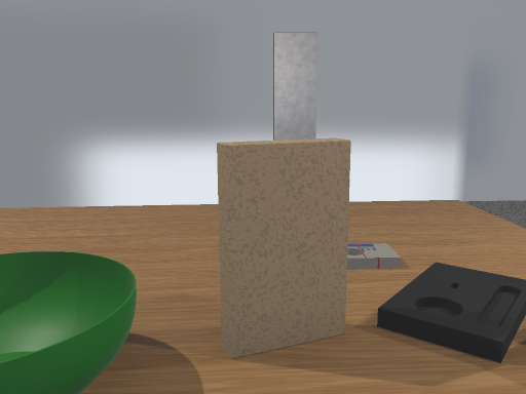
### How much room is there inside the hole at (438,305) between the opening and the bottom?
0.009 meters.

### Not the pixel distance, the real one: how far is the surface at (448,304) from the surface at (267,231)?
0.189 meters.

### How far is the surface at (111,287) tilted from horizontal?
74°.

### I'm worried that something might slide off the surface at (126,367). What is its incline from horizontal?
0°.

